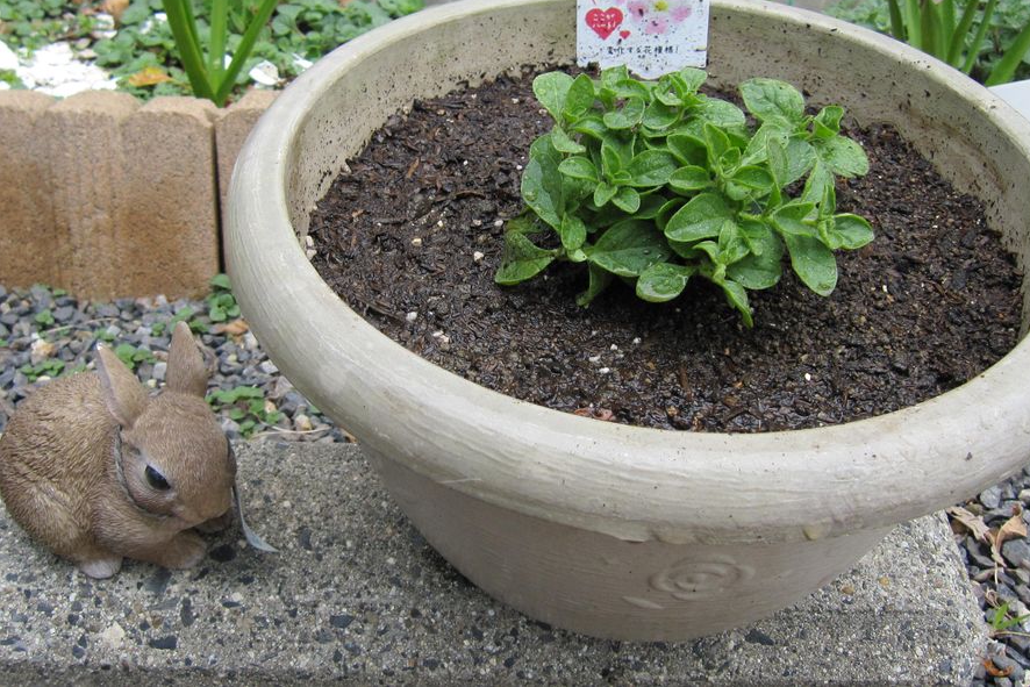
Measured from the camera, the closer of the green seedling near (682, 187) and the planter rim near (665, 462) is the planter rim.
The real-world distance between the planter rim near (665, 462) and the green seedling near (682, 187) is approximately 0.140 m.
